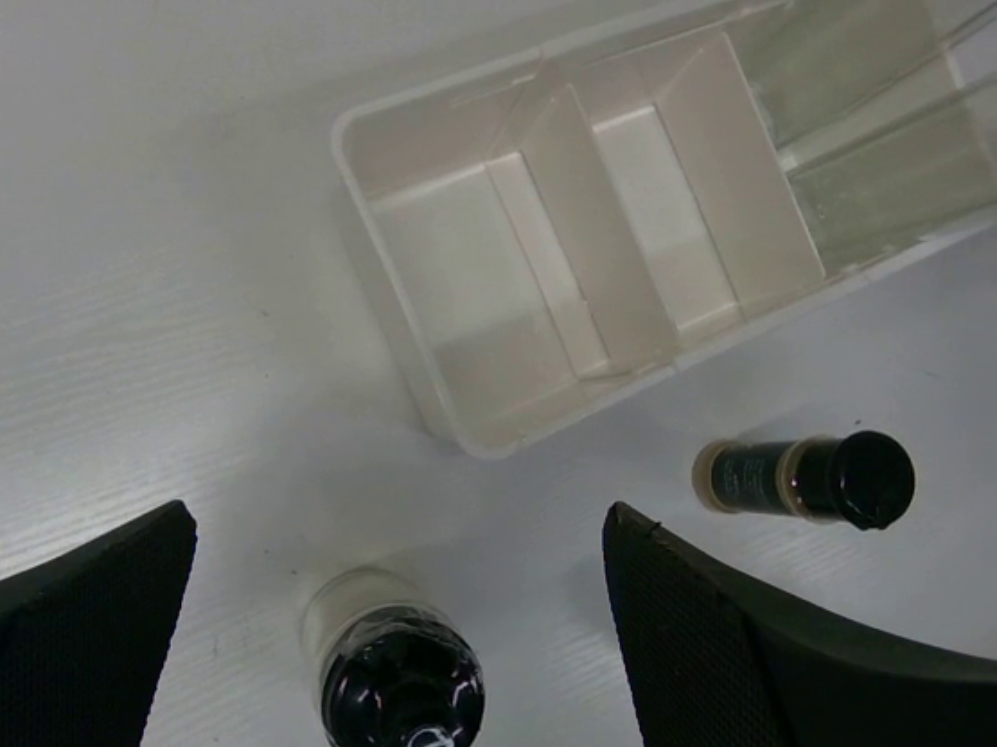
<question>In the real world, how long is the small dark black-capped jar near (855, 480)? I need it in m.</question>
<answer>around 0.108m</answer>
